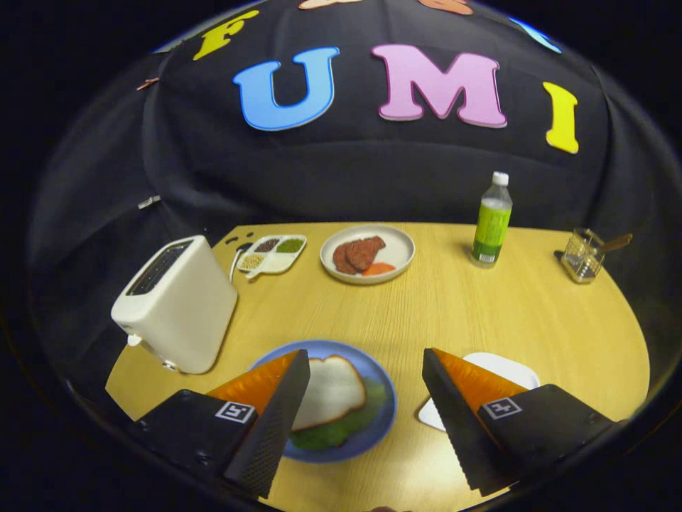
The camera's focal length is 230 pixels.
greater camera distance (the green-labelled bottle at pixel 492,222, the blue plate at pixel 376,377):
The green-labelled bottle.
extra camera distance point 544,186 compared to the wooden table at pixel 461,320:
17.9 centimeters.
line length point 553,222 to the white toaster at pixel 177,306:
101.3 centimeters.
